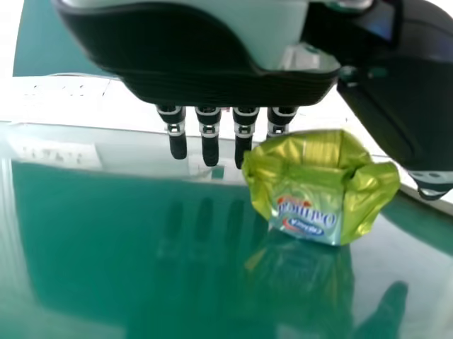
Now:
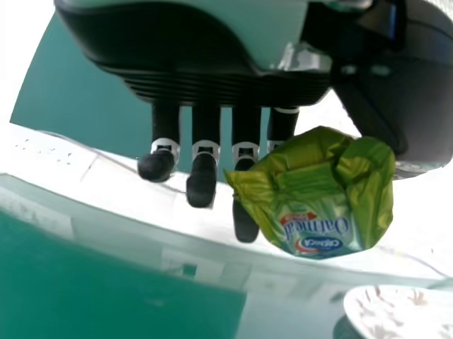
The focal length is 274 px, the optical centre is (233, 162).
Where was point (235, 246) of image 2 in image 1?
[260, 142]
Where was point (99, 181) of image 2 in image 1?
[116, 104]
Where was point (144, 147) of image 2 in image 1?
hidden
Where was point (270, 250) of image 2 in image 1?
hidden
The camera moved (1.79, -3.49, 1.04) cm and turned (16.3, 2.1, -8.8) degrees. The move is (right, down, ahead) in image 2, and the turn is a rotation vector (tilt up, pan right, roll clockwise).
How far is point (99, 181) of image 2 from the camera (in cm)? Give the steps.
Match in image 1: (116, 104)
Lens distortion: too large to triangulate
Estimated depth ≈ 40.7 cm
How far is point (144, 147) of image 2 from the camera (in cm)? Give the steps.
Match in image 1: hidden, so can't triangulate
Estimated depth ≈ 46.8 cm
